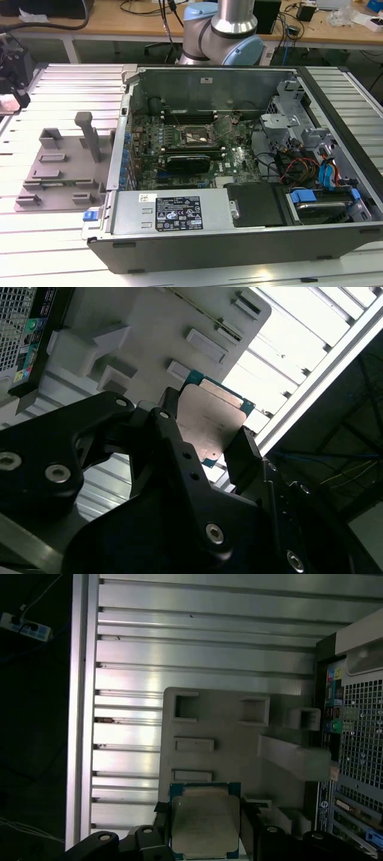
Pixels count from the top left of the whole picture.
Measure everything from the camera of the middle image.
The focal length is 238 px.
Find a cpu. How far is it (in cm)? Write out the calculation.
Location: (212, 415)
Opposite edges: (178, 399), (233, 437)
Size in pixels = √((233 - 178)² + (437 - 399)²) = 67 px
Real size ≈ 4.1 cm
Depth = focal length · real size / size in pixels = 238 · 4.1 / 67 = 14.6 cm
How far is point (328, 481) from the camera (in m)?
1.46
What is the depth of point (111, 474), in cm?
42.1
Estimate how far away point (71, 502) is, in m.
0.06
